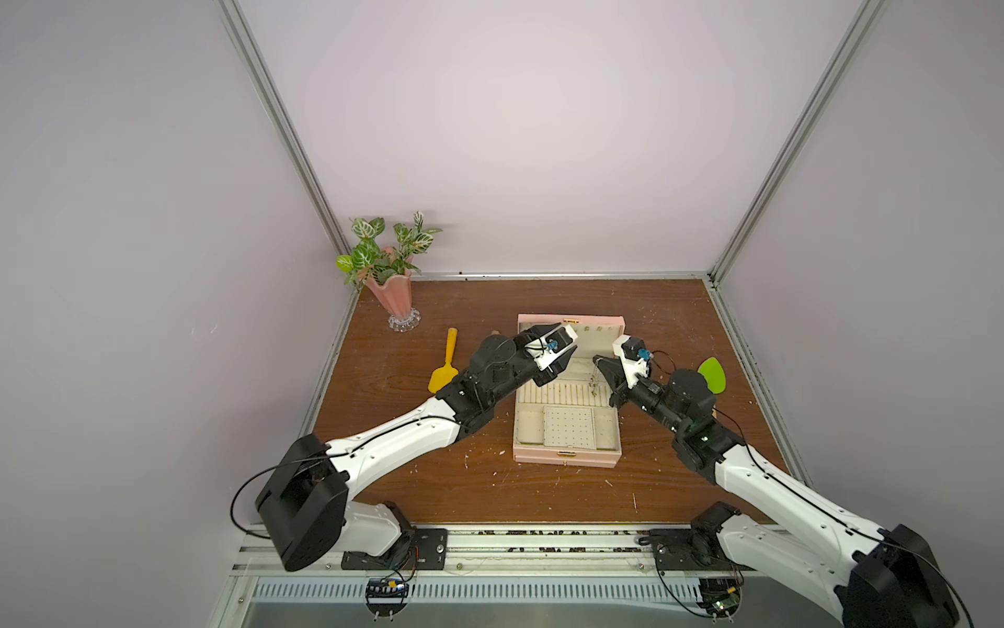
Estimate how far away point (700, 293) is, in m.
1.20
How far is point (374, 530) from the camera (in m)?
0.58
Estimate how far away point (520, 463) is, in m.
0.86
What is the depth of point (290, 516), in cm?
43.6
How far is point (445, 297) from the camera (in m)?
1.20
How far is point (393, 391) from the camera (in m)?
1.00
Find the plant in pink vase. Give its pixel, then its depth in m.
(379, 262), 0.966 m
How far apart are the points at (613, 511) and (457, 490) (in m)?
0.34
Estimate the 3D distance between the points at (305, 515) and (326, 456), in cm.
6.3
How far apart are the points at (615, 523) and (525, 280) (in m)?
0.72
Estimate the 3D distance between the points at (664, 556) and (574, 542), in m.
0.17
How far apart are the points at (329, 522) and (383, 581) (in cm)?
41.4
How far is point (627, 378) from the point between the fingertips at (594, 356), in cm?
10.4
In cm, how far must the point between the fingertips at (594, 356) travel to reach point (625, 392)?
10.8
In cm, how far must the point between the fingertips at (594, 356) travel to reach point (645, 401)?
13.6
